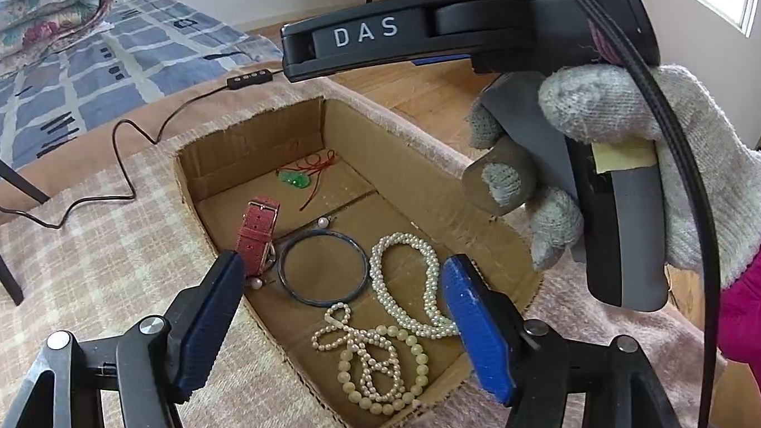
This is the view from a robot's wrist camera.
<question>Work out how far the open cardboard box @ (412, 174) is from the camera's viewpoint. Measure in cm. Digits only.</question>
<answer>29.0</answer>
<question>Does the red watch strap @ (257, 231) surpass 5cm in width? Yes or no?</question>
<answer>no</answer>
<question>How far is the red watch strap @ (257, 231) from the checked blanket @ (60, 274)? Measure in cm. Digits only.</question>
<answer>20.6</answer>
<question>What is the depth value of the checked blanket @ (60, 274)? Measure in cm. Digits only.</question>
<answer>22.3</answer>
